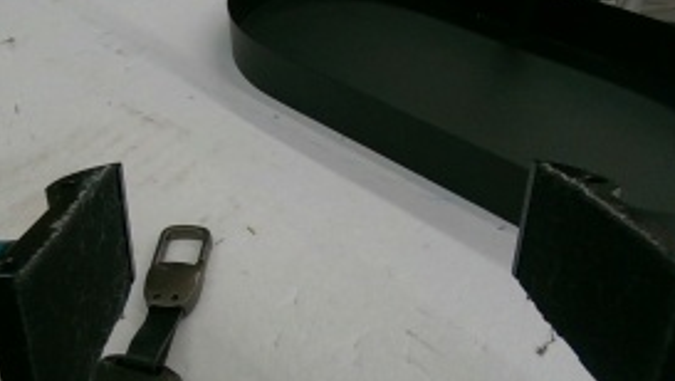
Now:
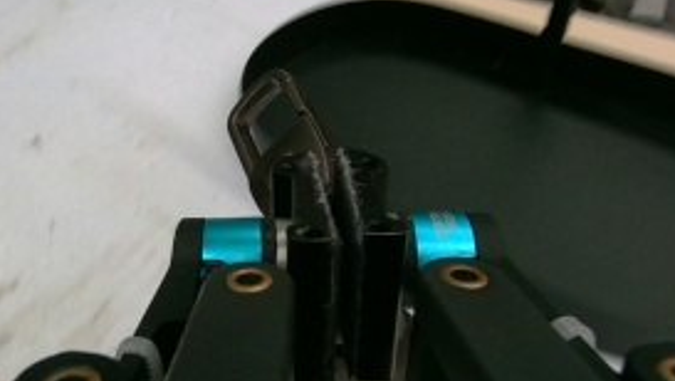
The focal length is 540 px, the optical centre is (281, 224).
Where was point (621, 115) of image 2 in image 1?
[594, 63]
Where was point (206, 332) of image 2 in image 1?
on the gripper
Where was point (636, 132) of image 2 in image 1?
[608, 78]
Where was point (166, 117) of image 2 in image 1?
[148, 32]
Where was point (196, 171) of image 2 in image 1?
[174, 76]
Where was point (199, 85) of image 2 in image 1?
[184, 10]
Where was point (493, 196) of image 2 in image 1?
[469, 117]
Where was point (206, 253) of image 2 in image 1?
on the gripper
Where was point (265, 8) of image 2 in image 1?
out of view
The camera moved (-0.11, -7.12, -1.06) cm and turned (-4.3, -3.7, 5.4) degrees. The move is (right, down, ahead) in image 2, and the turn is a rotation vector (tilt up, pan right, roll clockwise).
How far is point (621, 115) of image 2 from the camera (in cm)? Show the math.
Same point in image 1: (594, 63)
Lens distortion: small
Corrected for the turn = (594, 63) rotated by (4.3, 3.7, -5.4) degrees = (632, -23)
Parallax in y = -23 - 115 = -138 px
Pixels from centre = -23 - 224 = -247 px
Depth = (focal length * move down - pixels from centre * move ahead) / parallax = (540 * (-7.12) - (-247) * (-1.06)) / (-138) = (-3844.8 - 261.82) / (-138) = -4106.62 / (-138) = 29.8 cm
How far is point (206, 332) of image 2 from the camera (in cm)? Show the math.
Same point in image 1: it moves with the camera, so can't triangulate
Depth by eye ≈ 6.5 cm
